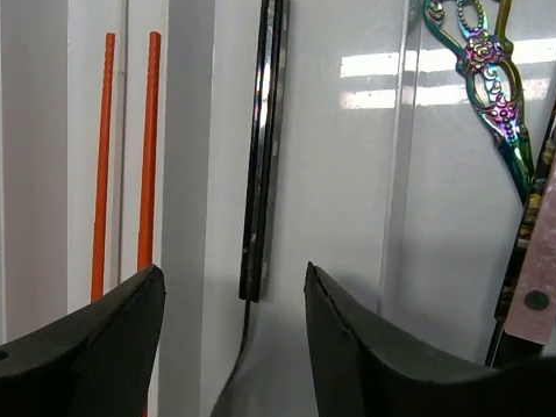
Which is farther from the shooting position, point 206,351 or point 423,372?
point 206,351

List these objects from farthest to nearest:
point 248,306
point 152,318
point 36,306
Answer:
point 36,306
point 248,306
point 152,318

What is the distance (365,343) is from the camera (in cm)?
8.5

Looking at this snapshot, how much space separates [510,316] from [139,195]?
0.152 metres

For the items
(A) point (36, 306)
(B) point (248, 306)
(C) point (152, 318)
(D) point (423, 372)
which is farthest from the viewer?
(A) point (36, 306)

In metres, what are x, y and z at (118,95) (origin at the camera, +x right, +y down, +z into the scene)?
(-0.072, -0.051, 0.204)

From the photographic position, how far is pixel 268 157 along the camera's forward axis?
0.175 meters

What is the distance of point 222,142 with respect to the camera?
0.612 ft

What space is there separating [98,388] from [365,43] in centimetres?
13.9

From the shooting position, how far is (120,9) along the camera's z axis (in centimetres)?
20.1

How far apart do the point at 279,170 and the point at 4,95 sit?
11.9 centimetres

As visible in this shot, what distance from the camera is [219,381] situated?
0.193 m

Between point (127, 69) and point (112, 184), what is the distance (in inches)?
2.05

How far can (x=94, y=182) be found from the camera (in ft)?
0.696

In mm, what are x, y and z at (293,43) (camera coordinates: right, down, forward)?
(6, -62, 174)

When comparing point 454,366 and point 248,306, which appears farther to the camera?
point 248,306

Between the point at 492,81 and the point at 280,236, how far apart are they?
0.090m

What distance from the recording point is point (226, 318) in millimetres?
191

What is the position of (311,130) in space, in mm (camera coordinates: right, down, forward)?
(12, -29, 173)

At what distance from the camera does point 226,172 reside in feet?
0.613

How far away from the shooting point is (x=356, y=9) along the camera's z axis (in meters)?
0.165

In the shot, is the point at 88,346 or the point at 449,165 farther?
the point at 449,165

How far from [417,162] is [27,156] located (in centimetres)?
16.3
